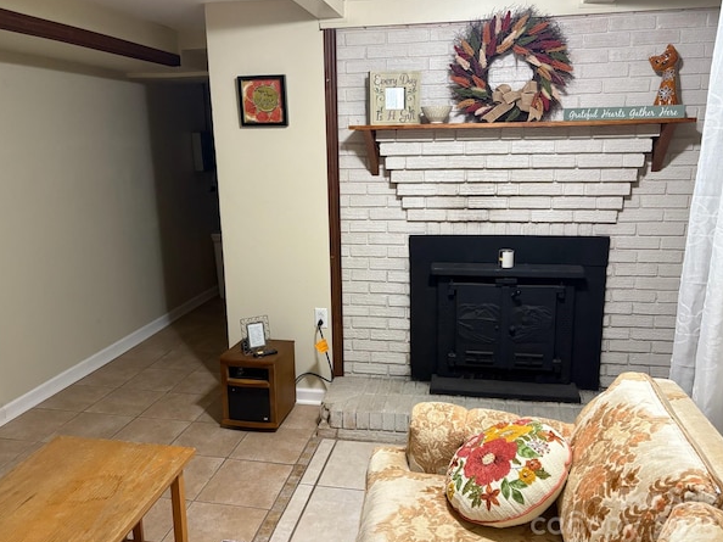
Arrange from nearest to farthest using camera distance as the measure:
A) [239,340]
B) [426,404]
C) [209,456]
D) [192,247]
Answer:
[426,404], [209,456], [239,340], [192,247]

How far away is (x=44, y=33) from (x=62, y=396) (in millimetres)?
2063

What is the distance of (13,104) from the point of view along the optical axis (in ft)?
10.9

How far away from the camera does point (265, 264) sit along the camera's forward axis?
3365 millimetres

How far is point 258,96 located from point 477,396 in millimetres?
1910

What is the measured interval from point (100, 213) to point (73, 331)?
0.82 m

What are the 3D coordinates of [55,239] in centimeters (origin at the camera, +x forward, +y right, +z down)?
(367, -187, -19)

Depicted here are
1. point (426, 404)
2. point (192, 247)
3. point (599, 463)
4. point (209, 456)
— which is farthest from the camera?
point (192, 247)

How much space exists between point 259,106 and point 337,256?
35.0 inches

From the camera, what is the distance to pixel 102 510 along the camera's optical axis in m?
1.72

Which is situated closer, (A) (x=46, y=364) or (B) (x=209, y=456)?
(B) (x=209, y=456)

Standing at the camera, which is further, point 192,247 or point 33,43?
point 192,247

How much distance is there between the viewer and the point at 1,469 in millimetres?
2796

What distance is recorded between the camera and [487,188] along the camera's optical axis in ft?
9.97

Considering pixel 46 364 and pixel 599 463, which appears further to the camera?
pixel 46 364

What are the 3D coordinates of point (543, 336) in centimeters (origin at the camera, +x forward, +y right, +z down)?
(305, 92, 33)

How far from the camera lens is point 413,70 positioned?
9.83 ft

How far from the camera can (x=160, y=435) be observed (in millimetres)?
3134

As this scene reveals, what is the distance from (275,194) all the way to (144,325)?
2.01m

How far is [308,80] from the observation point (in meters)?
3.10

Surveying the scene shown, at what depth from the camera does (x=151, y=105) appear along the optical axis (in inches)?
184

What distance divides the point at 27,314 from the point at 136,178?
4.68 feet

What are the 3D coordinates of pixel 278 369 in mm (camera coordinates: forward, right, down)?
(3110, -430, 508)
